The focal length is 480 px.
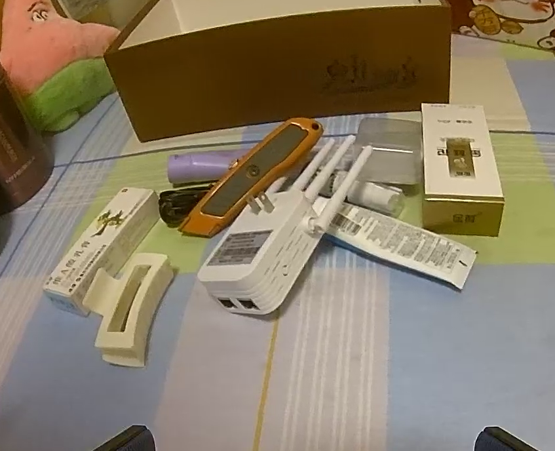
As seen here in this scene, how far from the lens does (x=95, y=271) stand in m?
0.379

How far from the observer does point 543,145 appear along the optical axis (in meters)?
0.415

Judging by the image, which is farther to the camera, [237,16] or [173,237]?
[237,16]

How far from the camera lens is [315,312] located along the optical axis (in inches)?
13.25

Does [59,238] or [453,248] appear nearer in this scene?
[453,248]

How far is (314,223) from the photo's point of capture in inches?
13.63

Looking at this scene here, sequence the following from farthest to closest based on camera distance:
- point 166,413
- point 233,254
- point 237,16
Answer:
1. point 237,16
2. point 233,254
3. point 166,413

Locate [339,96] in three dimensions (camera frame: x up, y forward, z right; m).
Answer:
(0.130, 0.477, 0.059)

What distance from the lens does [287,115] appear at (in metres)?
0.500

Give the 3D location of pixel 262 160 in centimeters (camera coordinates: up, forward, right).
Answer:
(5.5, 41.1, -1.3)

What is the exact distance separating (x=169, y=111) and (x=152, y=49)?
77 mm

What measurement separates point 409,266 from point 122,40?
0.395m

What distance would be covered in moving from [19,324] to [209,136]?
0.881 ft

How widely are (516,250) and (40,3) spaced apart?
2.146 feet

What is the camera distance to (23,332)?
1.230 ft

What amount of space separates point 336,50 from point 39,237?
34.3 cm

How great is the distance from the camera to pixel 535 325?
0.961 ft

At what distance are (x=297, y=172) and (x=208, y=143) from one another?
0.130m

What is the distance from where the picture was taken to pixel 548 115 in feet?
1.468

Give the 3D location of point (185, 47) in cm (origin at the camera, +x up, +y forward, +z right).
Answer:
(17.4, 44.9, -8.9)

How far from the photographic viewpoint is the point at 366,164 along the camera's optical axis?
0.405 meters

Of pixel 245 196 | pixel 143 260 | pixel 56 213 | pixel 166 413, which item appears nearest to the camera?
pixel 166 413
